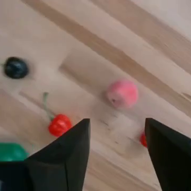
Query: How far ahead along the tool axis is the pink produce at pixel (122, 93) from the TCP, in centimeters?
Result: About 9.4 cm.
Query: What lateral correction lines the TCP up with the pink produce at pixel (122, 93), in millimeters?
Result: 11 mm right.
